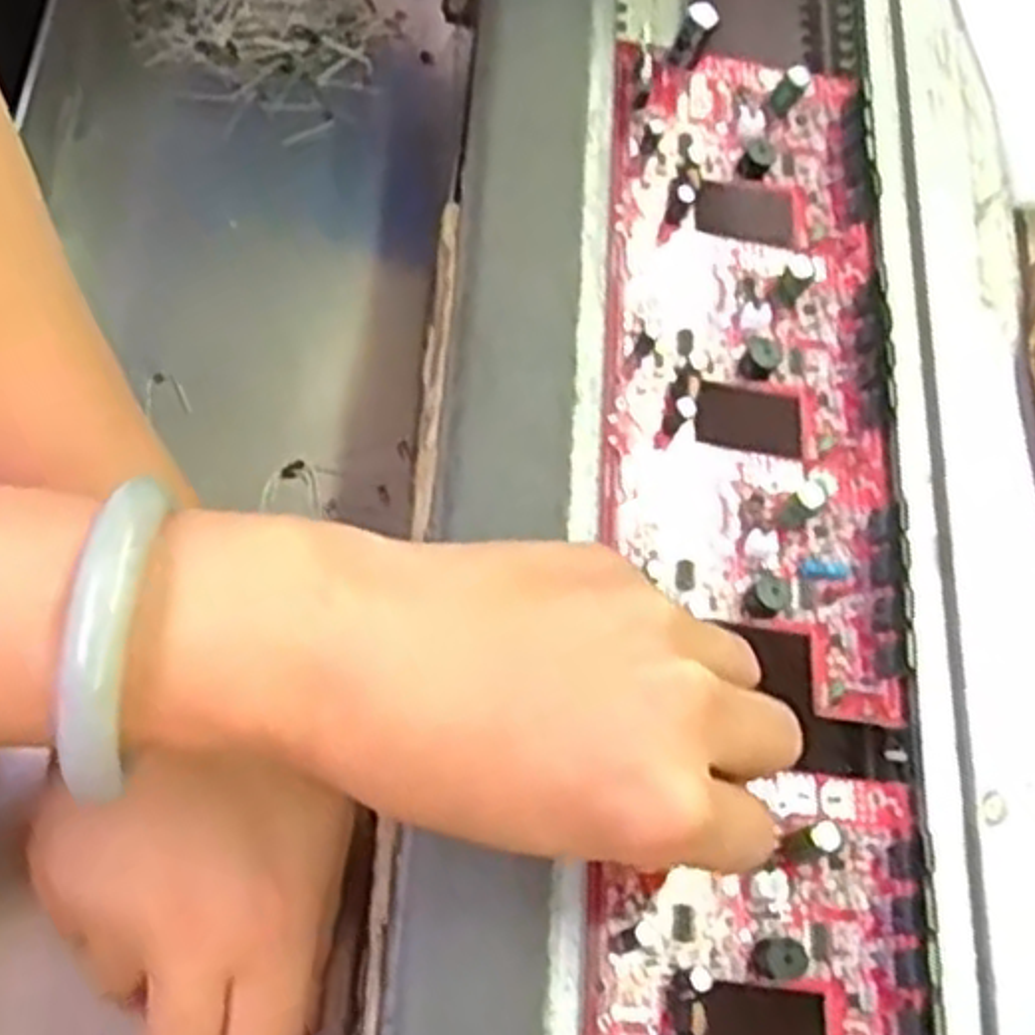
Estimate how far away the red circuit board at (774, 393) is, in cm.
39.5
